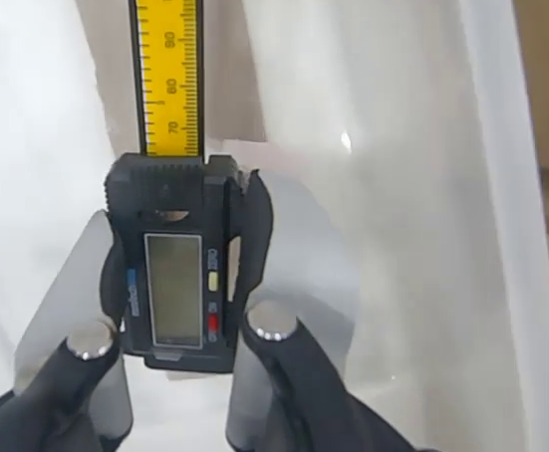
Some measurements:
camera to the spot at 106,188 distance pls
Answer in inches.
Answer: 4.2
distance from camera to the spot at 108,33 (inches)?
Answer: 6.4
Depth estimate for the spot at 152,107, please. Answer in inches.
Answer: 4.1
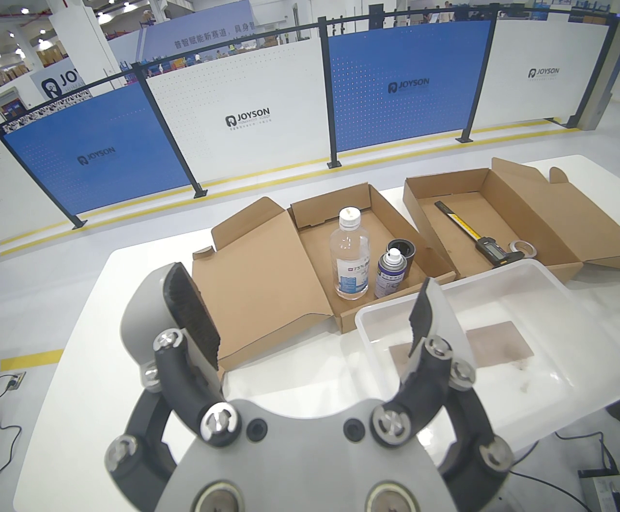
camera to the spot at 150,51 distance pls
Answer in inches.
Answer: 66.9
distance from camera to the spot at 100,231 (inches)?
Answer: 91.1
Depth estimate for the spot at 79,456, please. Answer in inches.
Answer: 13.0
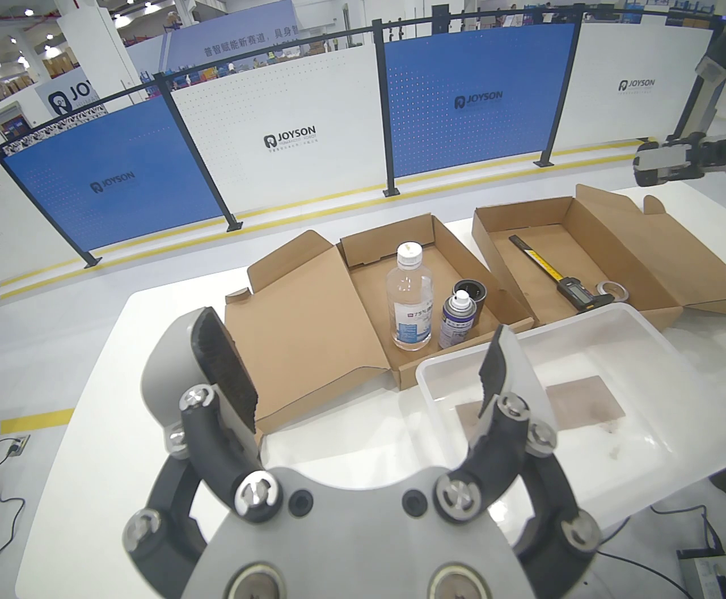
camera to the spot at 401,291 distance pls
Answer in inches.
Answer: 14.1
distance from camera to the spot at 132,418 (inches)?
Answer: 17.3
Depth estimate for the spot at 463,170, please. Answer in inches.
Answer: 98.2
